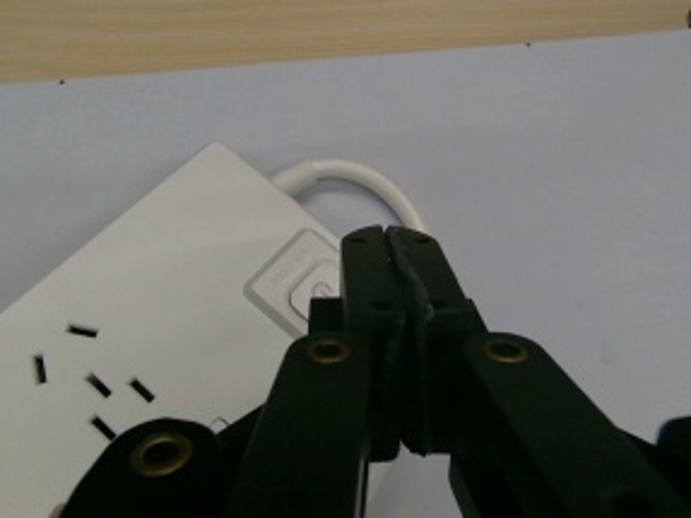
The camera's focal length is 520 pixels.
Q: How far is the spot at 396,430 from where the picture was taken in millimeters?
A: roughly 87 mm
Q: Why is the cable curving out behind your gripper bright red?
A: The cable isn't red; it is white.
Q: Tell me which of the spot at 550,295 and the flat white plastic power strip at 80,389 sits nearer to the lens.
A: the flat white plastic power strip at 80,389
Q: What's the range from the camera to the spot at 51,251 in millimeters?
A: roughly 173 mm
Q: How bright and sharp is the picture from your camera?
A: Rather dim and slightly soft
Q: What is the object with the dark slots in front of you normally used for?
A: Plugging in electrical devices
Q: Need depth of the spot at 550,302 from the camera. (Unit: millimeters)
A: roughly 189 mm
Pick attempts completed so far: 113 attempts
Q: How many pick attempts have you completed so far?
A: I have completed 113 pick attempts so far.
